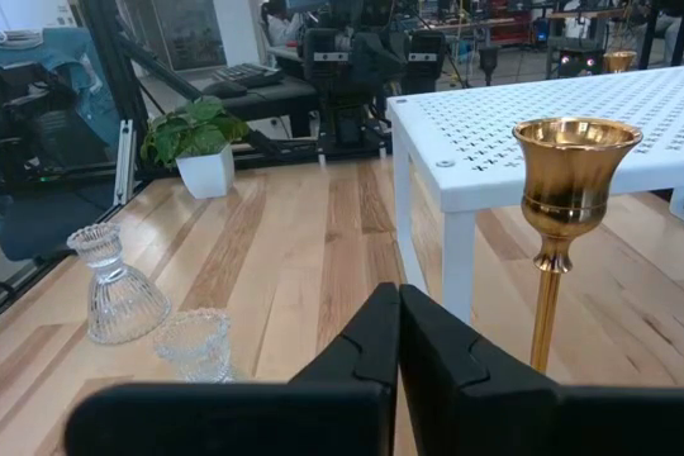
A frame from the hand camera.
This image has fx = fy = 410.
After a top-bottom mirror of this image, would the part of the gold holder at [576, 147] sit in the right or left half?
right
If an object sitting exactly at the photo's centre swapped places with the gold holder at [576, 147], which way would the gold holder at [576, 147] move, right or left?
left
